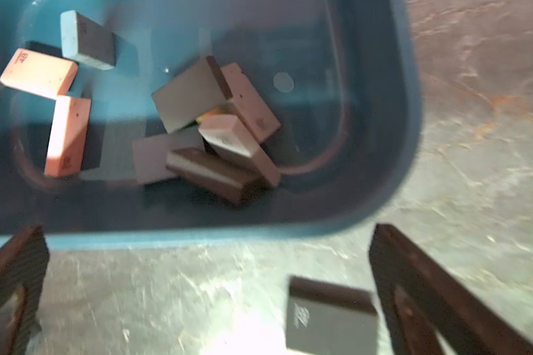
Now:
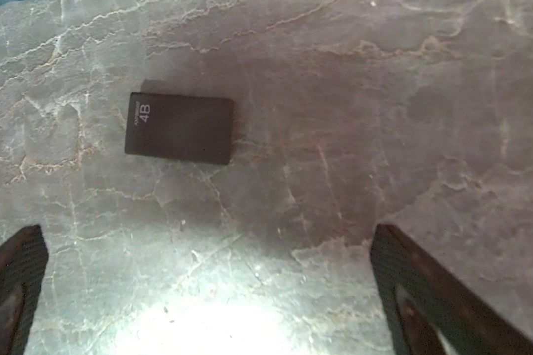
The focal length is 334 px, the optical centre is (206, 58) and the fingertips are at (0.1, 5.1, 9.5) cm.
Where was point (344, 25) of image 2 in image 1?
[466, 253]
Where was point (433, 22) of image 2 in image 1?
out of view
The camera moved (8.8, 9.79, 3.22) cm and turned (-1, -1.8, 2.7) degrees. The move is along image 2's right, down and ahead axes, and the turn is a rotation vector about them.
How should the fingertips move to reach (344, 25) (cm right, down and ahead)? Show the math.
In image 1: (466, 253)
Lens distortion: small, but non-square pixels can throw off triangulation
Depth ≈ 13.8 cm
Right of the camera = (x - centre x) × depth / focal length = (344 - 206) × 13.8 / 334 = 5.7 cm
Down from the camera = (y - centre y) × depth / focal length = (25 - 58) × 13.8 / 334 = -1.4 cm
From the fingertips = (right, down, depth) - fingertips = (5.7, -1.4, 13.8) - (0.1, 5.1, 9.5) = (5.6, -6.5, 4.3) cm
Is that point where the fingertips would close? no
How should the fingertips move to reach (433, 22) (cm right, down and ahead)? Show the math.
In image 1: out of view, so can't triangulate
Depth ≈ 13.1 cm
Right of the camera = (x - centre x) × depth / focal length = (433 - 206) × 13.1 / 334 = 8.9 cm
Down from the camera = (y - centre y) × depth / focal length = (22 - 58) × 13.1 / 334 = -1.4 cm
From the fingertips = (right, down, depth) - fingertips = (8.9, -1.4, 13.1) - (0.1, 5.1, 9.5) = (8.8, -6.5, 3.6) cm
Is that point where the fingertips would close? no
